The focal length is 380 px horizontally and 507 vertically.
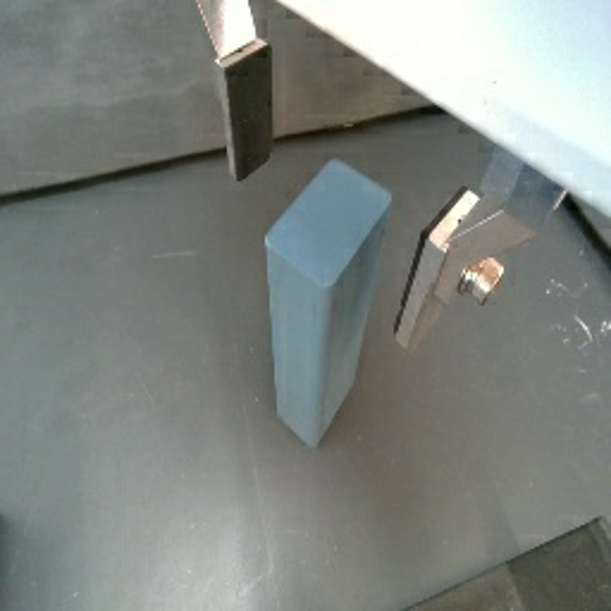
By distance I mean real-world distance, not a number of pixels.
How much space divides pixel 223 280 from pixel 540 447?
0.635 ft

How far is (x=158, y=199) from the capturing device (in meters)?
0.28

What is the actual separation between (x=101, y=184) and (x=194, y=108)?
8.3 cm

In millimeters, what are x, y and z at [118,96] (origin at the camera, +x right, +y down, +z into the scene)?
(-130, -115, 268)

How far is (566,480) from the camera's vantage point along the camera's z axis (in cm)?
18.6

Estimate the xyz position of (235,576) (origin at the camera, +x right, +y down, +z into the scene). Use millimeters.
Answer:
(-28, 90, 166)

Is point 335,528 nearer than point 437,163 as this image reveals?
Yes

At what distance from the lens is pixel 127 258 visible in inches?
9.80

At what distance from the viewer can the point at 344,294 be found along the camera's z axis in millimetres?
127

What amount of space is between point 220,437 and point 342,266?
0.11m

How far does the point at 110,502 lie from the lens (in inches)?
7.07

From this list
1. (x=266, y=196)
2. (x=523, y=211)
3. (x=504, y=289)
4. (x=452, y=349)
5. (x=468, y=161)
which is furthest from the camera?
(x=468, y=161)

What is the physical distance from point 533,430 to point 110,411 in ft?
0.74

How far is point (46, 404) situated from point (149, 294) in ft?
0.23

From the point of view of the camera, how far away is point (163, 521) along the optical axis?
0.577 ft

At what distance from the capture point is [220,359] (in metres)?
0.21

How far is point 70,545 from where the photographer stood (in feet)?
0.56

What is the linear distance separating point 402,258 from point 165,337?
155 mm

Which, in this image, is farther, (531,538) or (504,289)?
(504,289)

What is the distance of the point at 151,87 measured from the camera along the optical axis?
271 mm

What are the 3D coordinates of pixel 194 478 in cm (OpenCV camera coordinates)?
(-5.2, 6.3, 18.5)

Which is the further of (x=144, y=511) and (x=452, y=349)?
(x=452, y=349)

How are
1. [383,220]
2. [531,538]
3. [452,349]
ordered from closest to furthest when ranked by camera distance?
[383,220], [531,538], [452,349]
